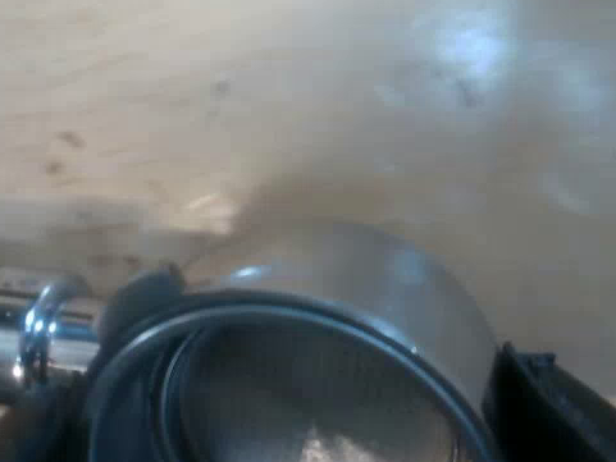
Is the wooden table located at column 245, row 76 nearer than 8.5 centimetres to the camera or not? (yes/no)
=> No
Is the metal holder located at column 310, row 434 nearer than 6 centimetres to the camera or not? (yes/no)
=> No
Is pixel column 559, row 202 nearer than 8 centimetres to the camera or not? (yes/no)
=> No
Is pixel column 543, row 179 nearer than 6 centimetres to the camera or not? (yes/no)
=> No
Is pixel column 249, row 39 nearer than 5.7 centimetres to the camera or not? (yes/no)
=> No
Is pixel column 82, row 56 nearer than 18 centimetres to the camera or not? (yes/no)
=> Yes
